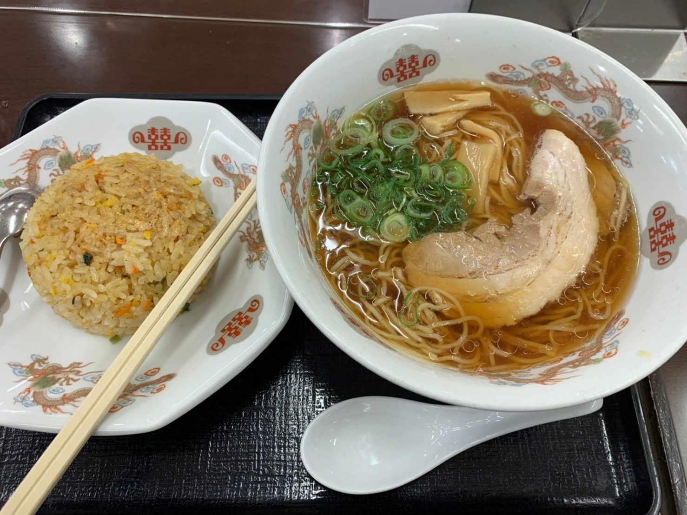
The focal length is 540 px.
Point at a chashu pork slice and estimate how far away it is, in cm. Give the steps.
Position in the image: (521, 248)
Opposite edges: (455, 296), (587, 185)
Size in the image = √((587 − 455)² + (296 − 185)²) = 172 px
True size ≈ 8.9 cm
Depth = focal length × true size / size in the image = 540 × 8.9 / 172 = 27.9 cm
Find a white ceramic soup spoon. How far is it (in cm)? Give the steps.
Position in the image: (404, 438)
Opposite edges: (301, 454), (600, 407)
Size in the image = √((600 − 301)² + (454 − 407)²) = 303 px
True size ≈ 15.6 cm
Depth = focal length × true size / size in the image = 540 × 15.6 / 303 = 27.8 cm
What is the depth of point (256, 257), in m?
0.309
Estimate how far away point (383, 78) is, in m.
0.293
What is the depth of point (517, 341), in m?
0.265
